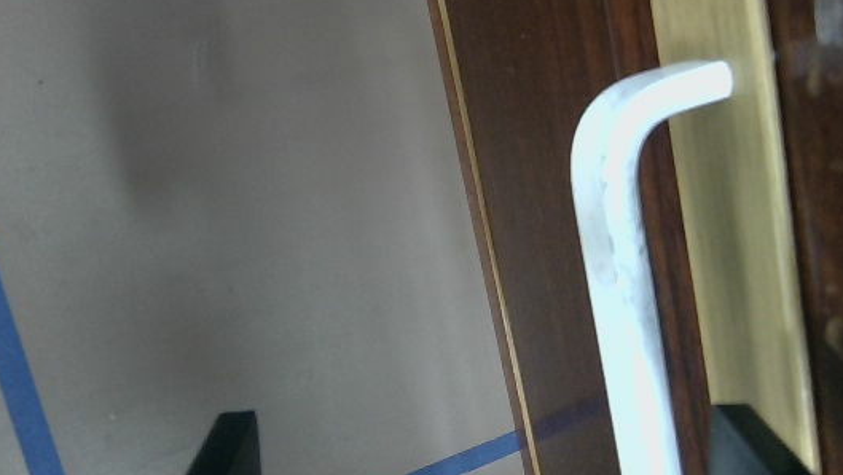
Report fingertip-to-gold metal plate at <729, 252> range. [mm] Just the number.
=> 64
